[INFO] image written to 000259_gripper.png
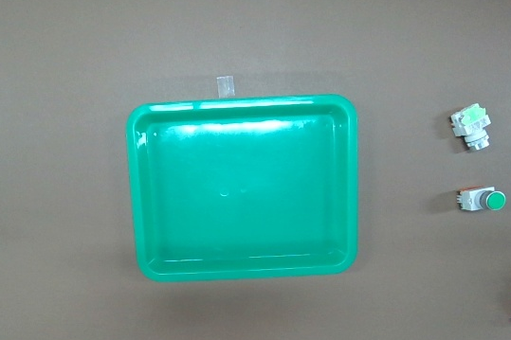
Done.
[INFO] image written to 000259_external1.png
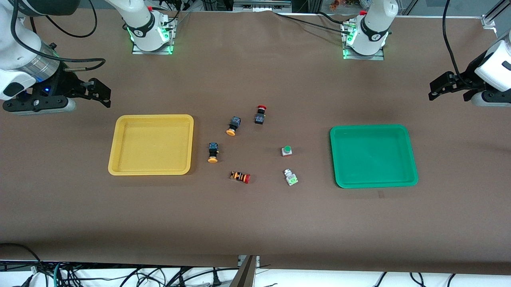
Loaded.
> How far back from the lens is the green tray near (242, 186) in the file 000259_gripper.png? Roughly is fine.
roughly 56 cm
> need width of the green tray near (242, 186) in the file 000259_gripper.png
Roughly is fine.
roughly 33 cm
